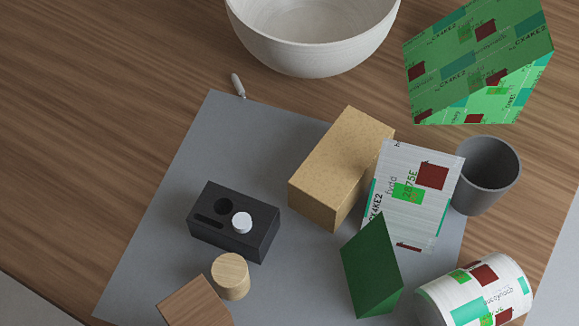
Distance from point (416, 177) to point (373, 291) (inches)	5.4 inches
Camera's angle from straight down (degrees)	30 deg
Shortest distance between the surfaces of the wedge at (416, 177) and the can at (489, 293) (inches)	1.8 inches
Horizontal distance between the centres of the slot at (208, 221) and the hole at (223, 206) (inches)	1.0 inches
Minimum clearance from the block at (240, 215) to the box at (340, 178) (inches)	1.1 inches
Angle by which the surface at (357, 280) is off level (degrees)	66 deg
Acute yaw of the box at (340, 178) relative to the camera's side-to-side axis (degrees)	55 deg
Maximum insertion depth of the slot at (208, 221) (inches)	0.5 inches
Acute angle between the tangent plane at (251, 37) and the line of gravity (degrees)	3 deg
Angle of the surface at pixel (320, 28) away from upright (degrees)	90 deg
